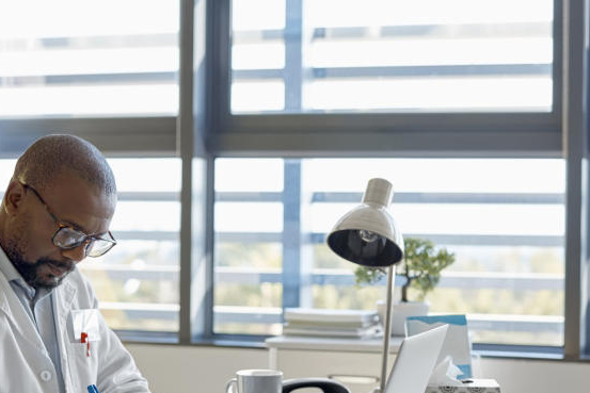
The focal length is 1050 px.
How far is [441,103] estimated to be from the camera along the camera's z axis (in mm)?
3869

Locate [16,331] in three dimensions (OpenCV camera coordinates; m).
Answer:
(-0.55, 0.27, 2.08)

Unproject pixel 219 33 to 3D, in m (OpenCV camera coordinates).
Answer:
(-0.29, -0.63, 4.13)

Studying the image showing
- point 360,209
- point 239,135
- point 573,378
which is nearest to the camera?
point 360,209

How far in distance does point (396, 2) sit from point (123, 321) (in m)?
1.62

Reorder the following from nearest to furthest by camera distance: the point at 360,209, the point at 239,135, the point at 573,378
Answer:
1. the point at 360,209
2. the point at 573,378
3. the point at 239,135

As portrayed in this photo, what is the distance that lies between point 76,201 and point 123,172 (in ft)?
7.05

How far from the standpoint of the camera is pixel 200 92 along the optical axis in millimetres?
4029

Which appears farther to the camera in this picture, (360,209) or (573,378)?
(573,378)

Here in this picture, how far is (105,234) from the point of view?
210 centimetres

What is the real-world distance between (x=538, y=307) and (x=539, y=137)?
60 cm

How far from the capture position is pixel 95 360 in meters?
2.29

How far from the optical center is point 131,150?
411 centimetres

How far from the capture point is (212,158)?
4.11 metres

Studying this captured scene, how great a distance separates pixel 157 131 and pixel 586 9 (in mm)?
1650

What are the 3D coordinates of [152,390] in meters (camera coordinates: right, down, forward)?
(-0.53, 0.71, 3.88)

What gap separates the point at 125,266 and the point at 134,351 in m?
0.39

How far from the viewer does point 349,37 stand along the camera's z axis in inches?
157

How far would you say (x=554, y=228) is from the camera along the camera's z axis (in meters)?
3.71

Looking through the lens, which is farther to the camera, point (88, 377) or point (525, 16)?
point (525, 16)

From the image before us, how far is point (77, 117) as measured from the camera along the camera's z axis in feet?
13.8

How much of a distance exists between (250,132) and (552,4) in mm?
1210

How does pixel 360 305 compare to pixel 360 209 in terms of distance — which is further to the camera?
pixel 360 305
